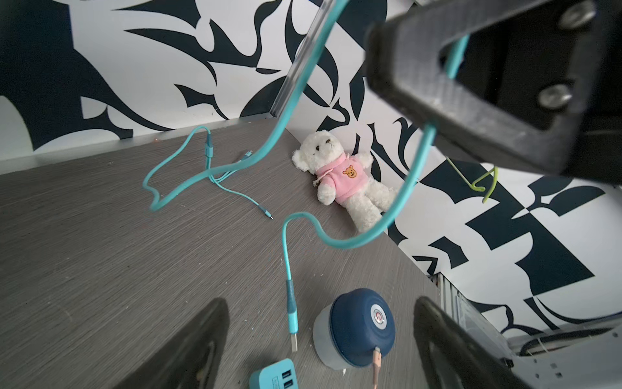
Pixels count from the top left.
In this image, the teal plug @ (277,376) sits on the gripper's left.
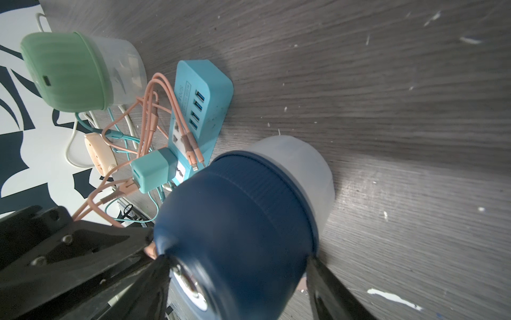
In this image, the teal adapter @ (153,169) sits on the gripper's left.
